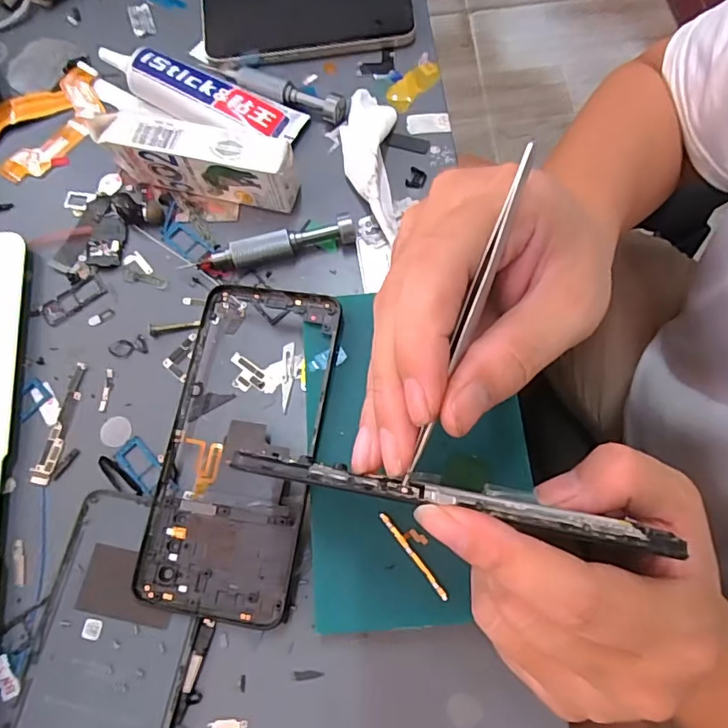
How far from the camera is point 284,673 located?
0.780 feet

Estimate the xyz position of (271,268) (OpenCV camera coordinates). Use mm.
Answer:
(-55, -57, 307)

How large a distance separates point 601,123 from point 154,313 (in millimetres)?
317

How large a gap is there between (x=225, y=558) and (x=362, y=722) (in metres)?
0.10

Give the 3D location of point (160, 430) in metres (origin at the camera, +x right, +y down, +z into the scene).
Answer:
(-0.110, 0.036, 0.278)

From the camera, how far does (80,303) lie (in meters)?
0.31

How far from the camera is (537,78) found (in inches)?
49.12

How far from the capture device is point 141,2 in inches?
15.10

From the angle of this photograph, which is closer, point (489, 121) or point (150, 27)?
point (150, 27)

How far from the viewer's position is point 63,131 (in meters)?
0.34

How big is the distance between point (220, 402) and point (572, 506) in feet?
0.60

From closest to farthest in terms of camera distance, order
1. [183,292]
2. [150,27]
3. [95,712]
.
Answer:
[95,712] → [183,292] → [150,27]

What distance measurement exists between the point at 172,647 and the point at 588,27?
156.5 centimetres

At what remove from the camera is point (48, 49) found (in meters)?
0.38

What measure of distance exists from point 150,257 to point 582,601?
28.6 cm

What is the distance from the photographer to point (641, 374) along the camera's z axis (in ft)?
1.41

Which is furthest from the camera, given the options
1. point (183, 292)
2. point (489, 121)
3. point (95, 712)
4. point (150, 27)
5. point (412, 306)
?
point (489, 121)

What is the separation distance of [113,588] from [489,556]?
18.7 cm

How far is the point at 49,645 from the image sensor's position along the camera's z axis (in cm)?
24.1

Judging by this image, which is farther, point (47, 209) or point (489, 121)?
point (489, 121)

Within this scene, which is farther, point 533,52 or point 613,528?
point 533,52

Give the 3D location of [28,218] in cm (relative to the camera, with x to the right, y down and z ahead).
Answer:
(-21.1, -9.1, 32.6)

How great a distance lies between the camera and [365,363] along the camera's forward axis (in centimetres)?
27.1
